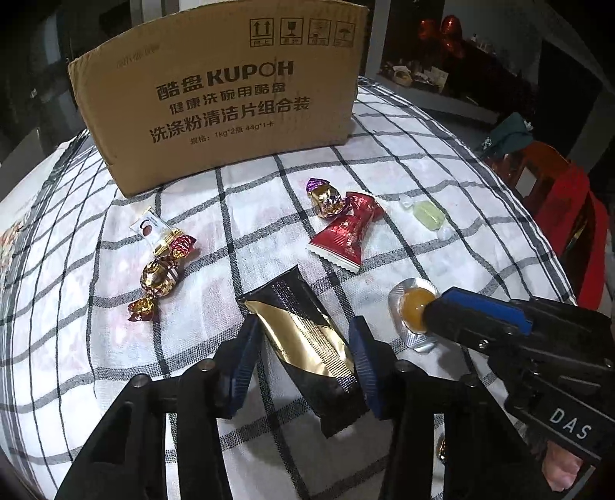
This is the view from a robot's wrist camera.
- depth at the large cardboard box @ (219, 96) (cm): 13.8
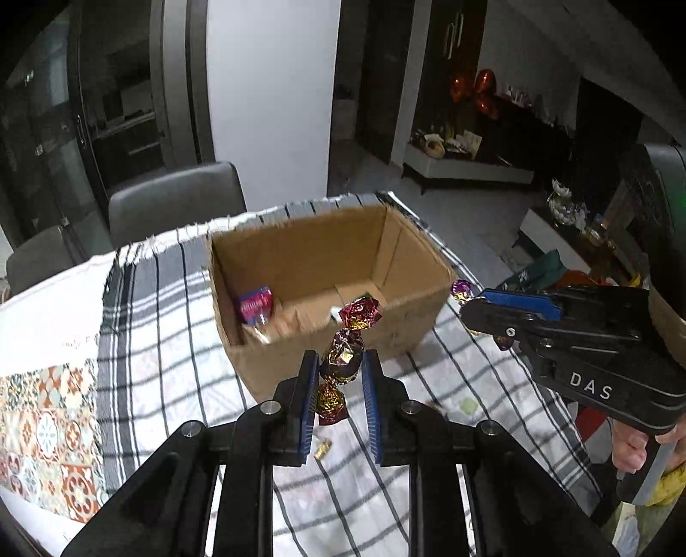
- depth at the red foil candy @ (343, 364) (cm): 11.8
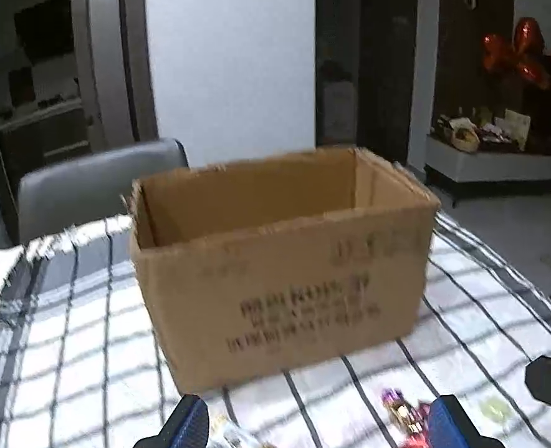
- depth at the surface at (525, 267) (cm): 168.7
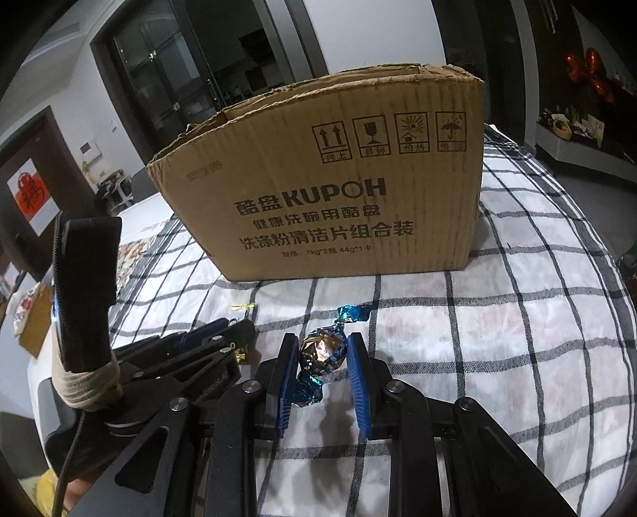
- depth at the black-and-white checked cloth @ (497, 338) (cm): 13.7
